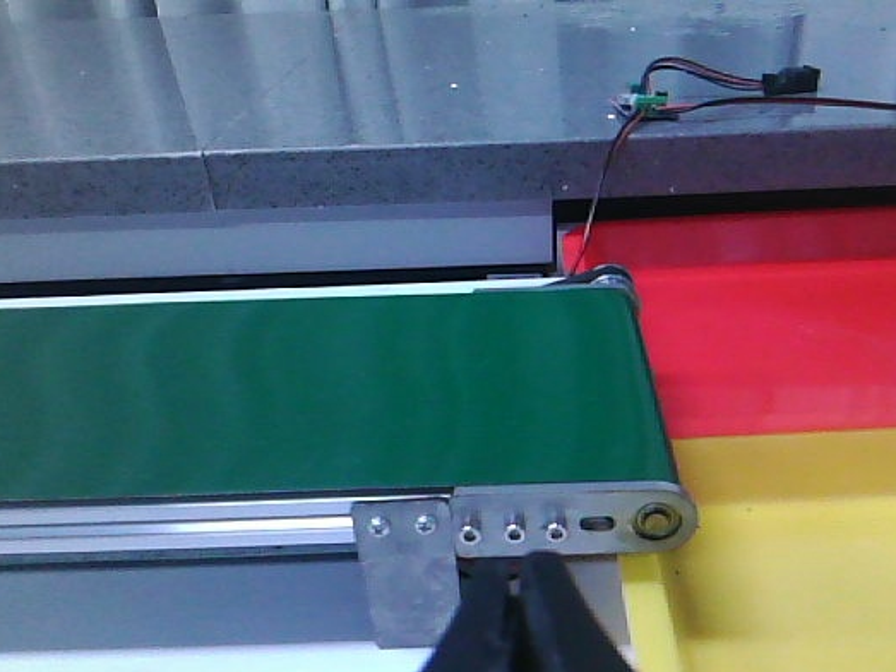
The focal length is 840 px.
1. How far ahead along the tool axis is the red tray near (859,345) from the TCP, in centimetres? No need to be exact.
I'd say 37 cm.
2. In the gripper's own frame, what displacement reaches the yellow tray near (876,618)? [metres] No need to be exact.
You'd move 0.13 m to the right, 0.12 m down and 0.16 m forward.
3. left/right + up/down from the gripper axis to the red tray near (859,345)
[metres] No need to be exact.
The alignment correction needed for the red tray near (859,345) in the gripper's frame is 0.20 m to the right and 0.07 m down.
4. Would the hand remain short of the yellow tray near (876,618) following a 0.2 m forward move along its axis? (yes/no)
no
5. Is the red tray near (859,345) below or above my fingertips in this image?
In the image, the red tray near (859,345) is above the fingertips.
